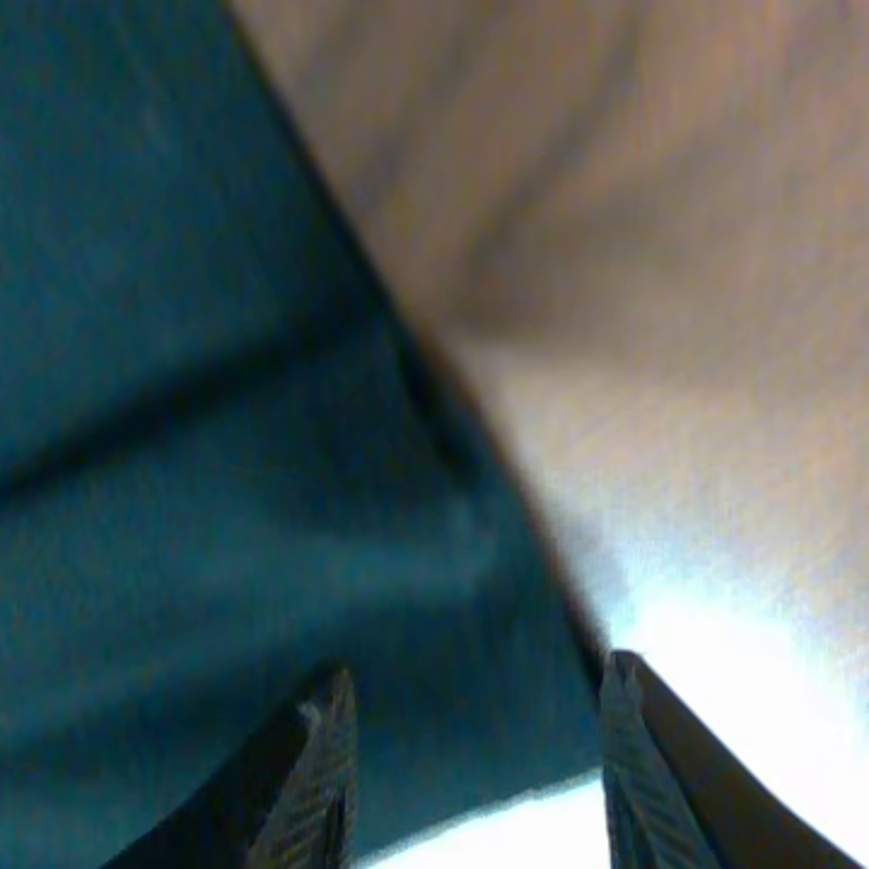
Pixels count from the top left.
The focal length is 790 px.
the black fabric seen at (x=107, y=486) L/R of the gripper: Left
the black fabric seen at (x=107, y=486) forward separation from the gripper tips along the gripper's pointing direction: 0.062 m
